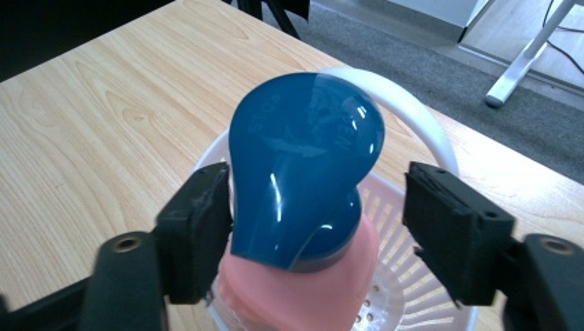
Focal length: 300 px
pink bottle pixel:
(303, 283)
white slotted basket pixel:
(413, 117)
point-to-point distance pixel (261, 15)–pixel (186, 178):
1316 millimetres
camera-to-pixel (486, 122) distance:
1100 millimetres
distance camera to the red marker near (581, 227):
can't see any red marker
